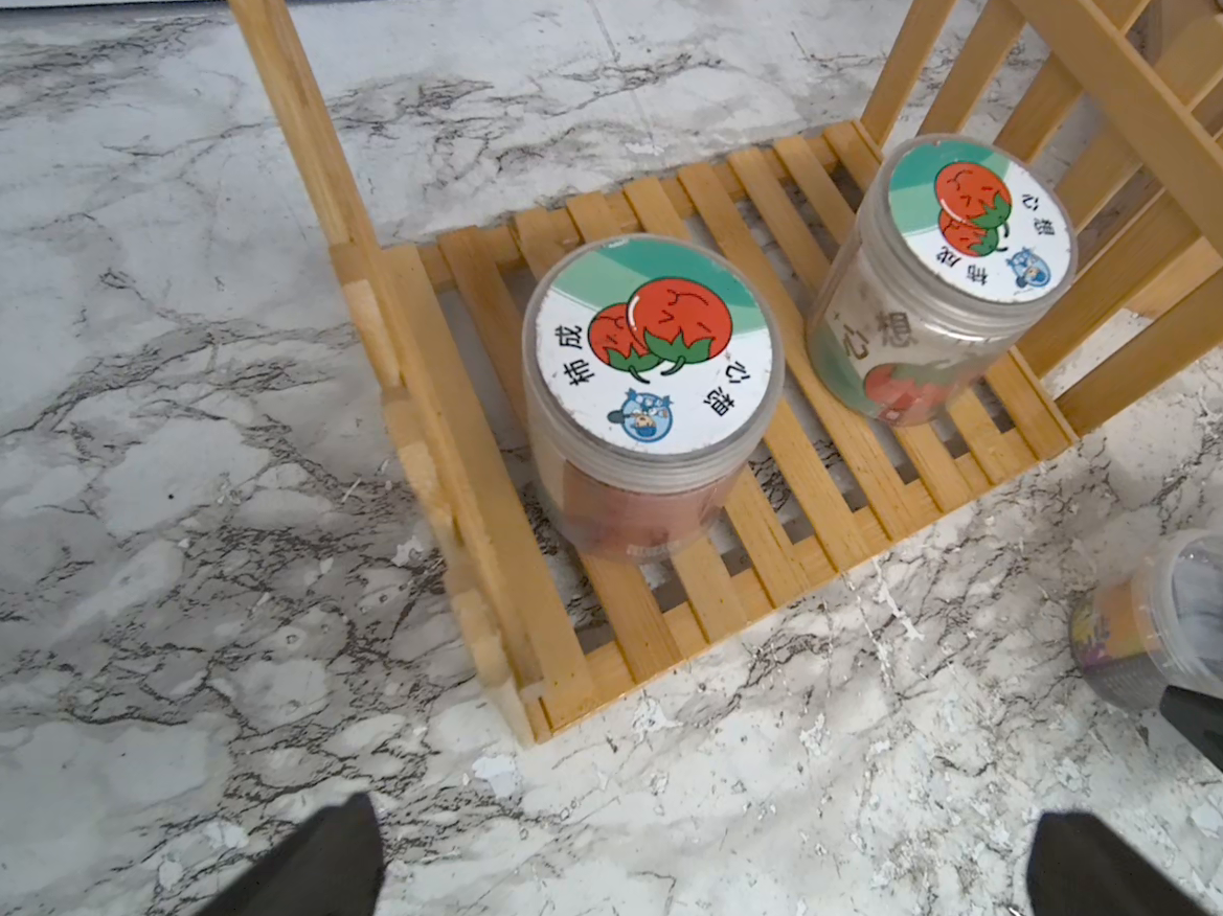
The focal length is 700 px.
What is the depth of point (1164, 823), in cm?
30.3
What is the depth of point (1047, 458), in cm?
34.6
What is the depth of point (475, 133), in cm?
37.7
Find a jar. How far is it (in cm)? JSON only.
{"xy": [654, 346], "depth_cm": 22.0}
